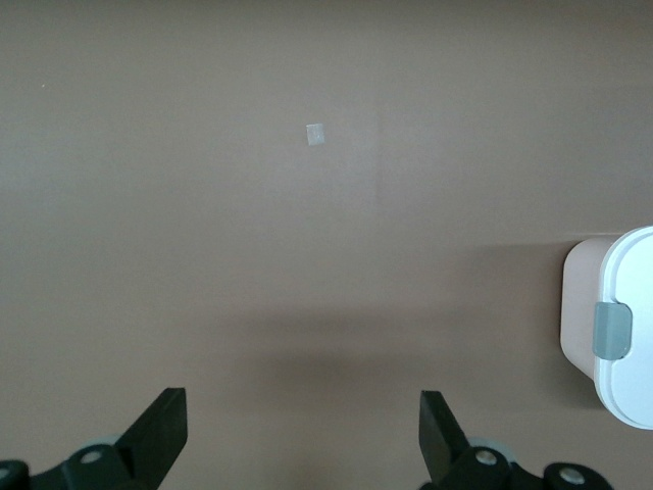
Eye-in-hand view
- What's the camera's distance to the tiny pale square seen at <315, 133>?
- approximately 54.8 centimetres
- the depth at point <544, 391>?
- approximately 57.9 centimetres
- Find out if point <422, 385> is farther than 31 centimetres from the camera
(Y/N)
- Y
- Please determine how far apart the tiny pale square seen at <315, 133> and point <100, 78> are.
- approximately 31.4 centimetres
- I'd like the distance from the camera to point <459, 172>.
- approximately 54.7 centimetres
- Checking: how far is point <100, 78> from my camera right now?
- approximately 55.1 centimetres
- How far does point <270, 170> lie from the point of view of this shot?
- approximately 55.7 centimetres
